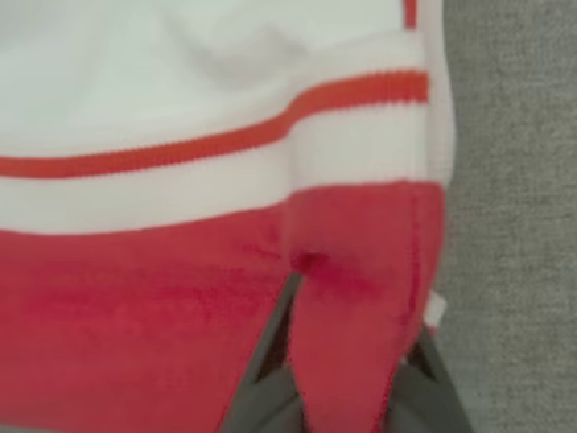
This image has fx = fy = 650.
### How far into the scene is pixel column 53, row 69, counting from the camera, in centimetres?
approx. 15.1 cm

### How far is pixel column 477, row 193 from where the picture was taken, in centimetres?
approx. 14.1 cm

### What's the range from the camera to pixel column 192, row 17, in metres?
approx. 0.140 m

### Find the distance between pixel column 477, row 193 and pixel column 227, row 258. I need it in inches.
approx. 2.2 in

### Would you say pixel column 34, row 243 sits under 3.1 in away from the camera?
no

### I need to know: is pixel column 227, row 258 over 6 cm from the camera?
yes

